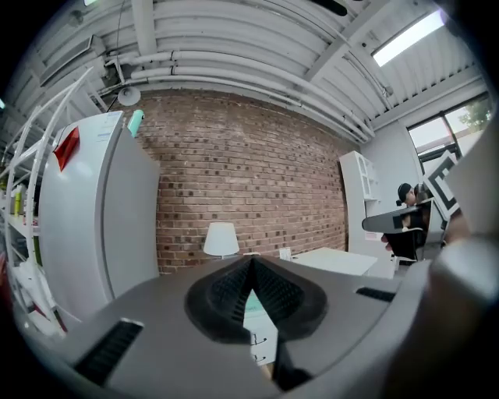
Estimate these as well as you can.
Q: the lamp at (x=221, y=243), width
Roughly is fine.
A: approx. 18cm
